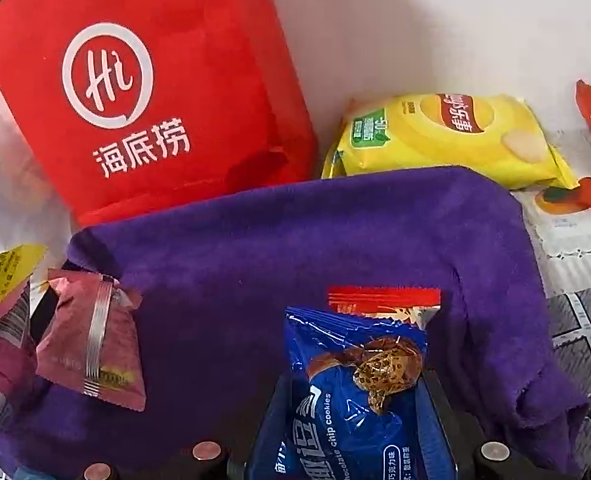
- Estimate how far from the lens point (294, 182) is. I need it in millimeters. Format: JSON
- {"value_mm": 274}
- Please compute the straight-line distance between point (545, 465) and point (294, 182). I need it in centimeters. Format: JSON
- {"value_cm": 23.6}
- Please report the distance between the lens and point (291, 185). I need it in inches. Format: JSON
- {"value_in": 10.0}
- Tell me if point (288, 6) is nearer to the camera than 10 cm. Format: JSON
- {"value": false}
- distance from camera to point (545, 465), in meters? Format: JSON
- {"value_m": 0.081}
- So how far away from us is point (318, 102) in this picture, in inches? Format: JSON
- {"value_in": 13.2}
